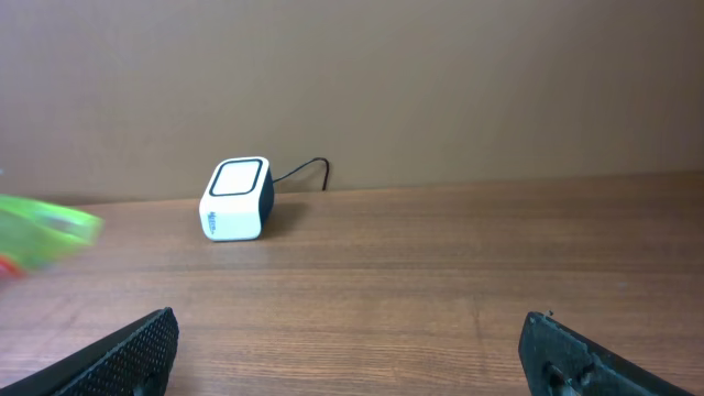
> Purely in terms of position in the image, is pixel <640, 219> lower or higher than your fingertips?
higher
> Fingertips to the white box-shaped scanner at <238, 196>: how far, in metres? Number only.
0.44
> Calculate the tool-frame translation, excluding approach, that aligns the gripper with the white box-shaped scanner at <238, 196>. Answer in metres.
left 0.16, down 0.14
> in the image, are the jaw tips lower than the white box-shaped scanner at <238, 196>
yes
